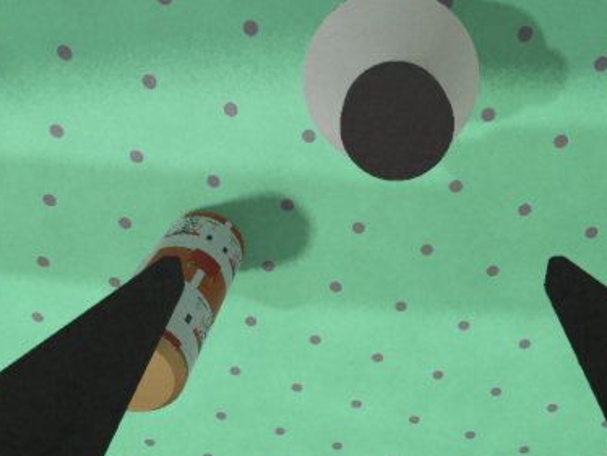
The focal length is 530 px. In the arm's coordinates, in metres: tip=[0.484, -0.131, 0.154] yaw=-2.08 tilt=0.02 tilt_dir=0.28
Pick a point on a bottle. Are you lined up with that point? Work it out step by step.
Bottle: pixel (396, 94)
Going straight down, the gripper lands at: (370, 102)
Error right in the picture ≈ 0.008 m
Error up in the picture ≈ 0.046 m
Picture right, in the arm's axes = (cos(yaw), sin(yaw)) = (cos(-2.08), sin(-2.08)) = (-0.487, -0.873)
Picture up, in the arm's axes = (-sin(yaw), cos(yaw)) = (0.873, -0.487)
Move = error right × picture right + error up × picture up = 0.008 × (-0.487, -0.873) + 0.046 × (0.873, -0.487) = (0.036, -0.029) m
Goal = tip + move = (0.484, -0.131) + (0.036, -0.029) = (0.520, -0.160) m
Length of the move = √(0.036² + (-0.029)²) = 0.046 m
Lined up (within 0.02 m)? 0.046 ≥ 0.02, so no
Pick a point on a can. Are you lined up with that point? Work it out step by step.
Can: pixel (203, 296)
Going straight down, the gripper lands at: (370, 102)
Error right in the picture ≈ -0.089 m
Error up in the picture ≈ -0.086 m
Picture right, in the arm's axes = (cos(yaw), sin(yaw)) = (cos(-2.08), sin(-2.08)) = (-0.487, -0.873)
Picture up, in the arm's axes = (-sin(yaw), cos(yaw)) = (0.873, -0.487)
Move = error right × picture right + error up × picture up = -0.089 × (-0.487, -0.873) + (-0.086) × (0.873, -0.487) = (-0.032, 0.120) m
Goal = tip + move = (0.484, -0.131) + (-0.032, 0.120) = (0.452, -0.011) m
Length of the move = √((-0.032)² + 0.120²) = 0.124 m
Lined up (within 0.02 m)? 0.124 ≥ 0.02, so no
